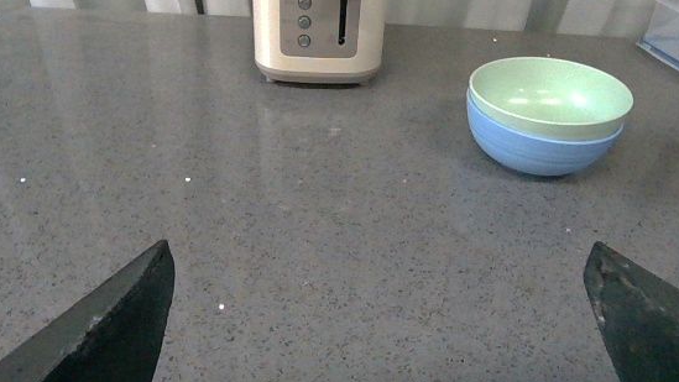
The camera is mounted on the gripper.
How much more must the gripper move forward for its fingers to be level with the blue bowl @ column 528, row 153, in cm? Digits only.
28.2

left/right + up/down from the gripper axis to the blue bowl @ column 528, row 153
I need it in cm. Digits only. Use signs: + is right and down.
[16.0, 13.7]

